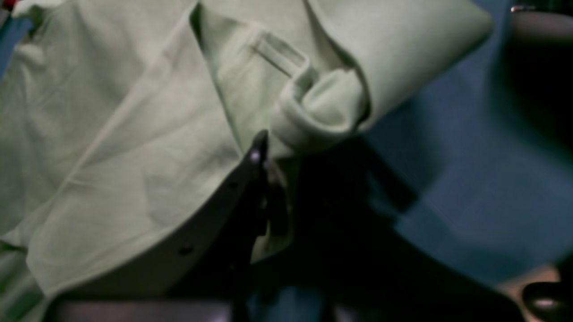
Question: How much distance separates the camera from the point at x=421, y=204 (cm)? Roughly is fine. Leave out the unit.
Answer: 11

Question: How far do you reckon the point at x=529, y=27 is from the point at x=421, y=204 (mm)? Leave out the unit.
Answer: 76

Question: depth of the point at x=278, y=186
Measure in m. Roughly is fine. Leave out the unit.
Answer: 0.10

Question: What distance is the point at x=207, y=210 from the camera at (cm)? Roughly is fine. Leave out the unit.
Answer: 7

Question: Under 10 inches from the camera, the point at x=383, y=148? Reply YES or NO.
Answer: YES

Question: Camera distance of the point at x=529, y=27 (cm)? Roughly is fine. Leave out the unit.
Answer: 9

